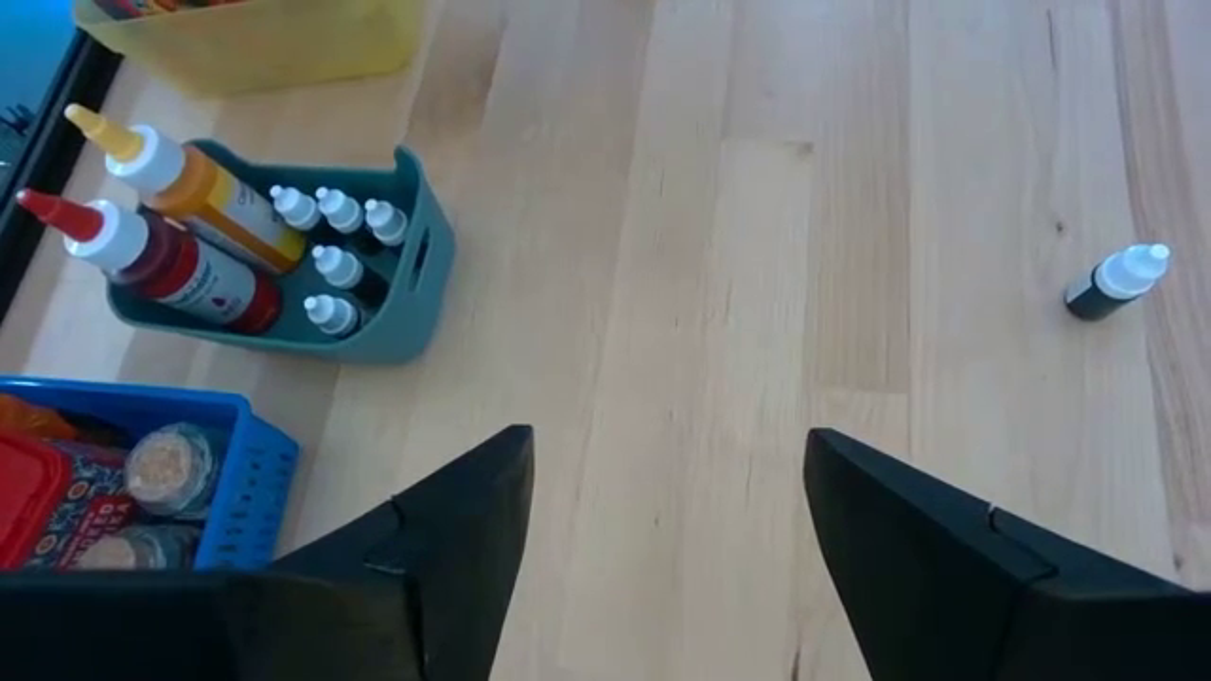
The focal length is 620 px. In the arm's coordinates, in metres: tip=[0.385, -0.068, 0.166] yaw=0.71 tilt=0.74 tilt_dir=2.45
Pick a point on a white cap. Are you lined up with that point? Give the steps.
White cap: pixel (330, 311)
Going straight down, the gripper lands at: (696, 533)
Gap right in the picture ≈ -0.164 m
Gap up in the picture ≈ 0.099 m
Picture right, in the arm's axes = (cos(yaw), sin(yaw)) = (cos(0.71), sin(0.71)) = (0.758, 0.652)
Picture up, in the arm's axes = (-sin(yaw), cos(yaw)) = (-0.652, 0.758)
Move = gap right * picture right + gap up * picture up = -0.164 * (0.758, 0.652) + 0.099 * (-0.652, 0.758) = (-0.189, -0.032) m
New position = tip + move = (0.385, -0.068) + (-0.189, -0.032) = (0.196, -0.100) m
Length of the move = sqrt((-0.189)^2 + (-0.032)^2) = 0.192 m
Lined up (within 0.02 m)? 0.192 >= 0.02, so no
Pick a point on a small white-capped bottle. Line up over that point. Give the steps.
Small white-capped bottle: pixel (1128, 273)
Going straight down, the gripper lands at: (696, 533)
Gap right in the picture ≈ 0.171 m
Gap up in the picture ≈ 0.090 m
Picture right, in the arm's axes = (cos(yaw), sin(yaw)) = (cos(0.71), sin(0.71)) = (0.758, 0.652)
Picture up, in the arm's axes = (-sin(yaw), cos(yaw)) = (-0.652, 0.758)
Move = gap right * picture right + gap up * picture up = 0.171 * (0.758, 0.652) + 0.090 * (-0.652, 0.758) = (0.071, 0.180) m
New position = tip + move = (0.385, -0.068) + (0.071, 0.180) = (0.456, 0.112) m
Length of the move = sqrt(0.071^2 + 0.180^2) = 0.193 m
Lined up to begin with (within 0.02 m)? 0.193 >= 0.02, so no
